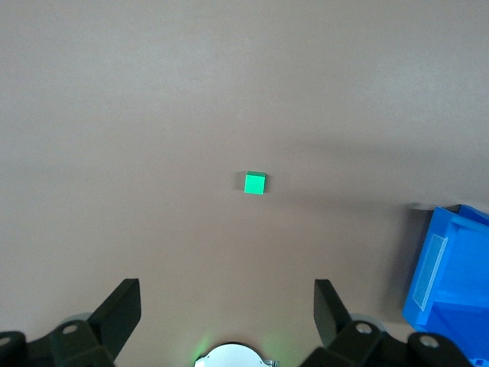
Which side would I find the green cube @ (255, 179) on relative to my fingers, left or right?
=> right
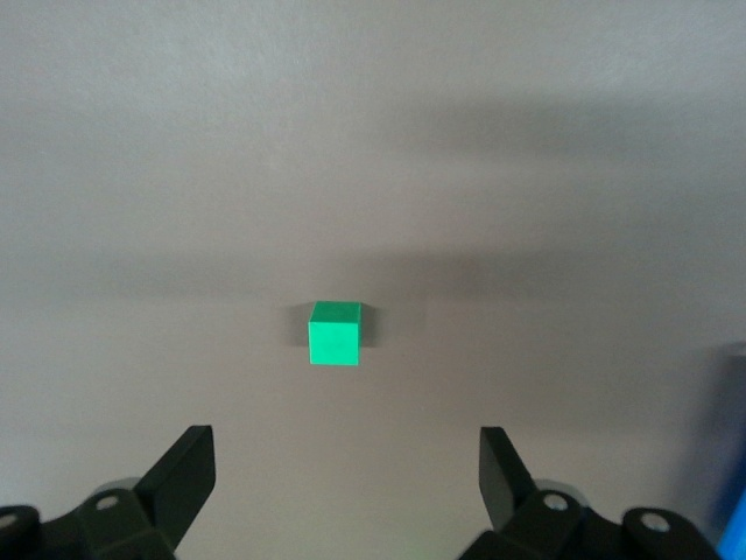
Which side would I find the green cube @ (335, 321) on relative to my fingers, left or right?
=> left
